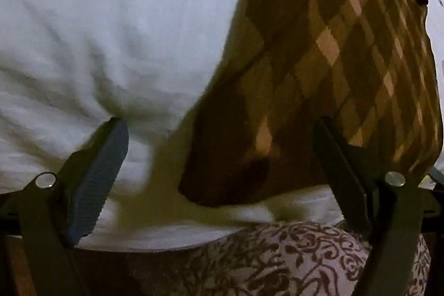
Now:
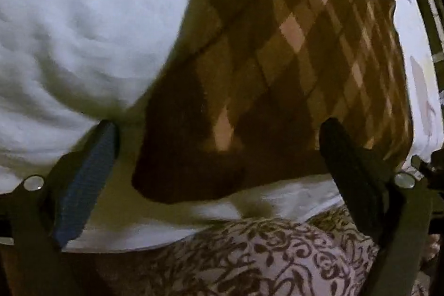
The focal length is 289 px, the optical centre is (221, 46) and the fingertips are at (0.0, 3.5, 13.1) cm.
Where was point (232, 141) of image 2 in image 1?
[271, 150]
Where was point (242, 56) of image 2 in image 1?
[281, 72]
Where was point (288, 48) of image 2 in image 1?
[323, 61]
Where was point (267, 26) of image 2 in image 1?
[304, 42]
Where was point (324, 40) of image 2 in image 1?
[357, 52]
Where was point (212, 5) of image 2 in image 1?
[254, 25]
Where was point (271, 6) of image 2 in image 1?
[308, 22]
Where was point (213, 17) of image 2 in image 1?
[255, 36]
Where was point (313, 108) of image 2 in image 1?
[346, 119]
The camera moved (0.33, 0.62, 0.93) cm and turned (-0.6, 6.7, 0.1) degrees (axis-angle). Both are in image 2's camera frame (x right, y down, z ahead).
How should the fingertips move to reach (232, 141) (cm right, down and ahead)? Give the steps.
In image 1: (271, 150)
Lens distortion: small
Without the rotation = (271, 150) rotated by (0.6, -6.7, -0.1) degrees = (237, 145)
Disparity in x = 237 − 232 = 5 px, too small to triangulate
Estimated depth ≈ 11.9 cm
Right of the camera ≈ 0.5 cm
Down from the camera ≈ 4.1 cm
From the fingertips = (right, down, depth) − fingertips = (0.5, 4.1, 11.9) − (0.0, 3.5, 13.1) = (0.5, 0.6, -1.2) cm
If I closed now, would that point be between the fingertips? yes
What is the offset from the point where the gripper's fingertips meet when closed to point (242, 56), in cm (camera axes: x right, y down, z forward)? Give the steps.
In image 1: (281, 72)
Lens distortion: small
Without the rotation = (281, 72) rotated by (0.6, -6.7, -0.1) degrees = (246, 68)
Disparity in y = 68 − 56 = 12 px
Pixels from centre = 68 − 46 = 22 px
Depth = (focal length × move down − pixels from centre × move ahead) ÷ disparity = (289 × 0.62 − 22 × 0.93) ÷ 12 = (179.18 − 20.46) ÷ 12 = 158.72 ÷ 12 = 13.2 cm
Right of the camera = (x − centre x) × depth ÷ focal length = (242 − 221) × 13.2 ÷ 289 = 1.0 cm
Down from the camera = (y − centre y) × depth ÷ focal length = (56 − 46) × 13.2 ÷ 289 = 0.5 cm
From the fingertips = (right, down, depth) − fingertips = (1.0, 0.5, 13.2) − (0.0, 3.5, 13.1) = (1.0, -3.0, 0.1) cm
If I closed now, would that point be between the fingertips? no
